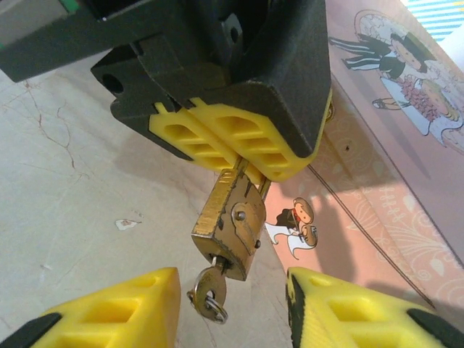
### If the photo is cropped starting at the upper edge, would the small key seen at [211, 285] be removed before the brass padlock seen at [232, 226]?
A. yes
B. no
B.

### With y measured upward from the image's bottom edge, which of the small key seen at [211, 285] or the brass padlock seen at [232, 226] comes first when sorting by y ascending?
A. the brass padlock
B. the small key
B.

